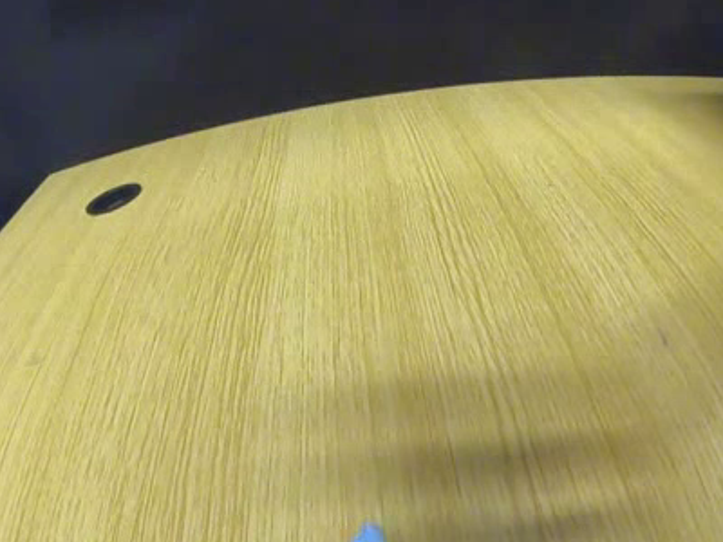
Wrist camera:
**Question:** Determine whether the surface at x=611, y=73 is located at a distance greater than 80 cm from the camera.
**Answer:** nope

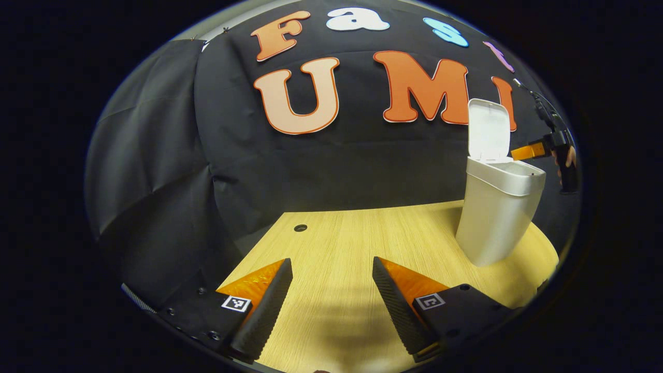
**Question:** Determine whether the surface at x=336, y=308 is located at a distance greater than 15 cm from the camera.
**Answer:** yep

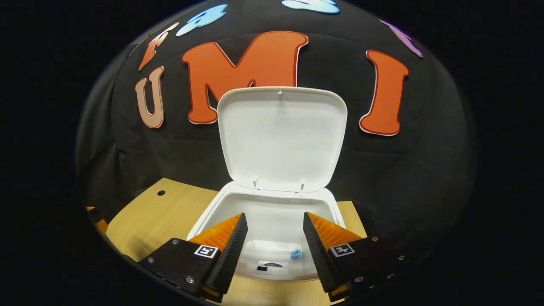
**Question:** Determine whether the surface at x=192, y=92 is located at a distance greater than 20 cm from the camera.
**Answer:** yep

